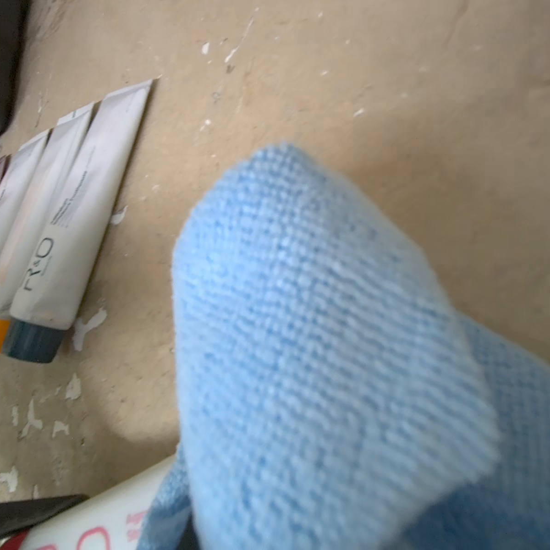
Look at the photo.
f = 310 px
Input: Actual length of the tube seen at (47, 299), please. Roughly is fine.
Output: 7 inches, roughly.
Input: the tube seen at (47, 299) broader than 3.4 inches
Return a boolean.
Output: false
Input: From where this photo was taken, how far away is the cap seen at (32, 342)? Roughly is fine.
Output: Looks like 7 inches.
